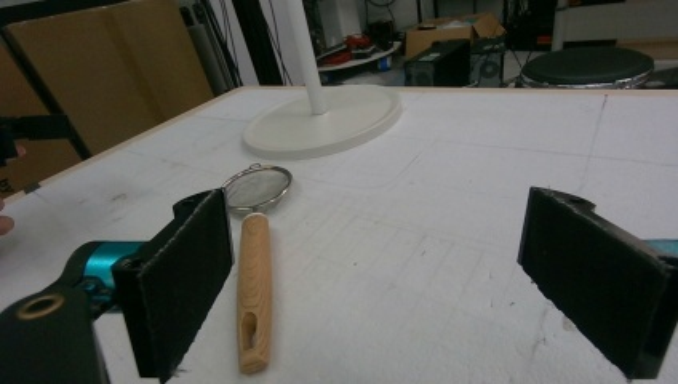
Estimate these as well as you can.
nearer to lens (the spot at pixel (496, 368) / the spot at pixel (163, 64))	The spot at pixel (496, 368).
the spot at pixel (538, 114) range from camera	0.35 metres.
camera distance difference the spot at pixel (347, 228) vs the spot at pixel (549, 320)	0.09 metres.
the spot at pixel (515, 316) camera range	0.17 metres.
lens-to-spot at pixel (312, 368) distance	0.17 metres.
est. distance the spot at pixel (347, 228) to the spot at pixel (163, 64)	2.01 metres.
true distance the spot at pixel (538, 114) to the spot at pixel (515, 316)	0.25 metres.
